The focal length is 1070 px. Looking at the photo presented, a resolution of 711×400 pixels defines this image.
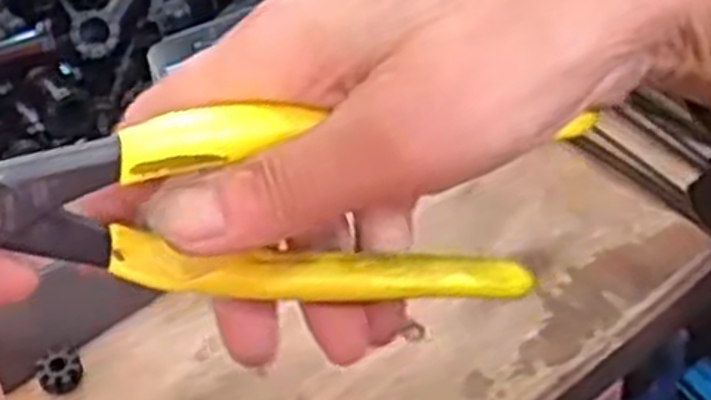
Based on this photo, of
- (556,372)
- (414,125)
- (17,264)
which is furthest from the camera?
(556,372)

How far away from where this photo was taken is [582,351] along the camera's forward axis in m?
0.469

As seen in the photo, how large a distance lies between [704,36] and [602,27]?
0.033m

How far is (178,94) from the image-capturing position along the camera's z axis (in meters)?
0.246

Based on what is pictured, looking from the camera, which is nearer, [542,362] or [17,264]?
[17,264]

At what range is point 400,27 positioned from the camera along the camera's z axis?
0.739 ft

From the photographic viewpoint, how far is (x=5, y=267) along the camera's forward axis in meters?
0.248

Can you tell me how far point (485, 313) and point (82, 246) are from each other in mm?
268

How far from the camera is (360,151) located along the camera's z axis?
0.223 metres

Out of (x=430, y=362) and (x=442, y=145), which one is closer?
(x=442, y=145)

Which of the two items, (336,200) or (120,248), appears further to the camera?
(120,248)

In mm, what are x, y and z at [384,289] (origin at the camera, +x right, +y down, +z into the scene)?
(7, 24, 283)

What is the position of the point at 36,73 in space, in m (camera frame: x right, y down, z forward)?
(-0.168, -0.067, 0.553)

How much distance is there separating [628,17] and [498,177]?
1.096 ft

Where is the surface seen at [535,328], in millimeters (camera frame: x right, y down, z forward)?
(79, 57, 482)

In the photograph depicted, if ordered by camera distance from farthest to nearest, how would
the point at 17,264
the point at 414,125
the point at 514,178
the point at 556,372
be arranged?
the point at 514,178
the point at 556,372
the point at 17,264
the point at 414,125

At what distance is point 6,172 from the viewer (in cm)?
23.3

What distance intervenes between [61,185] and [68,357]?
0.231m

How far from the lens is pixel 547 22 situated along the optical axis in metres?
0.220

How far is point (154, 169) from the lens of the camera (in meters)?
0.239

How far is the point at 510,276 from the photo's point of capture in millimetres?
294

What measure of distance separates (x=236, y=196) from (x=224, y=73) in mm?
29

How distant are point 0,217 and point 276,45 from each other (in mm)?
73
